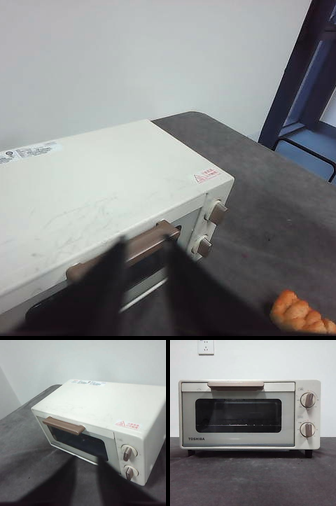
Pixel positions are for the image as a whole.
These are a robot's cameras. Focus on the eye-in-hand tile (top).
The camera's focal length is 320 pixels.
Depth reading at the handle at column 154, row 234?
About 14.3 inches.
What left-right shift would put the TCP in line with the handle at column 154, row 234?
0.3 inches right.
